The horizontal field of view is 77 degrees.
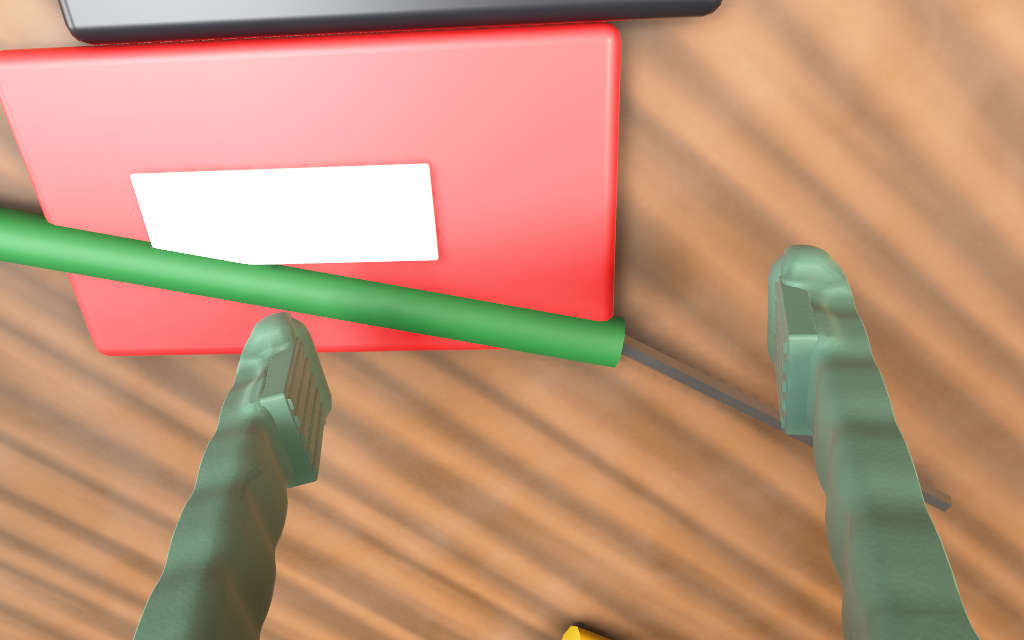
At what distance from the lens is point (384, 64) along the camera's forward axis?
0.18 m

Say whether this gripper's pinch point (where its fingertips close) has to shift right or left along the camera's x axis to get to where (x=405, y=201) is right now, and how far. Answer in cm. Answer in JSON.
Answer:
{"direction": "left", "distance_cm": 3.8}

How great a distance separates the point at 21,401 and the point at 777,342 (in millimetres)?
270

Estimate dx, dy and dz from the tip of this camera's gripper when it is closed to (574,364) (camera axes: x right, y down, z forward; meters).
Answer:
(0.016, 0.012, 0.054)

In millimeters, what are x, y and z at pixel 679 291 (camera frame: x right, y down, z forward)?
(56, -9, 216)

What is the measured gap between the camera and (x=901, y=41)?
179mm

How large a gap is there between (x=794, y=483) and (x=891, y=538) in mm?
179

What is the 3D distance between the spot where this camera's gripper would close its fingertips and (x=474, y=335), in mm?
37

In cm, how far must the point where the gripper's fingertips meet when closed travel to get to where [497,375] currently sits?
6.1

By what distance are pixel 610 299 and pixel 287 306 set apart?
0.10 metres

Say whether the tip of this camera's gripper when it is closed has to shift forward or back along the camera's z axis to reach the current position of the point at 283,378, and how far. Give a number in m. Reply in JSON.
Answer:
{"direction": "back", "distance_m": 0.027}

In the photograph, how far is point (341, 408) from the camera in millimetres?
244

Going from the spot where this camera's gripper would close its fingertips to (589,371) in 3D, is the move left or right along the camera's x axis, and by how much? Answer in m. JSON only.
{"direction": "right", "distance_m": 0.021}

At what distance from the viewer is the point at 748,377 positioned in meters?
0.23

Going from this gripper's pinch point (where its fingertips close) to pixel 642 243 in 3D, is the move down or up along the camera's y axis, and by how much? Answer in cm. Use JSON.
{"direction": "up", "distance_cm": 2.8}

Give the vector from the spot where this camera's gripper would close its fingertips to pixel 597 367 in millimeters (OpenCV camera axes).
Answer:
(24, 13, 54)

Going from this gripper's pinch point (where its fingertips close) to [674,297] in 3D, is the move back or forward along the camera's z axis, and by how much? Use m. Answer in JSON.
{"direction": "forward", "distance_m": 0.041}

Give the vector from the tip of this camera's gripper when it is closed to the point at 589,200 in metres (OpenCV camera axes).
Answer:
(0.016, -0.039, 0.016)

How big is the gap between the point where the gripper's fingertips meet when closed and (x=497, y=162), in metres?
0.05

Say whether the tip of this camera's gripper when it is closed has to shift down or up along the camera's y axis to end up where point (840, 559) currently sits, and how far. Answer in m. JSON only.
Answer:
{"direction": "down", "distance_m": 0.034}
